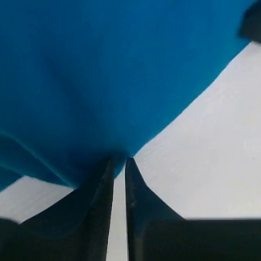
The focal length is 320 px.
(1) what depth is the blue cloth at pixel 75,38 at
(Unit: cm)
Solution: 12.2 centimeters from the camera.
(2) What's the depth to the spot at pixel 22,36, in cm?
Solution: The spot at pixel 22,36 sits about 11.3 centimeters away.
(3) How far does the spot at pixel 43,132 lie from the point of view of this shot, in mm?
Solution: Somewhere near 129 millimeters.
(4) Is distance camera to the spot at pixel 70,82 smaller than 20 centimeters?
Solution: yes
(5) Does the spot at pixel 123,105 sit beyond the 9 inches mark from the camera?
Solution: no
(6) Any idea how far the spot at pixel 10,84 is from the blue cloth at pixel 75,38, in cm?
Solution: About 3.1 centimeters apart.
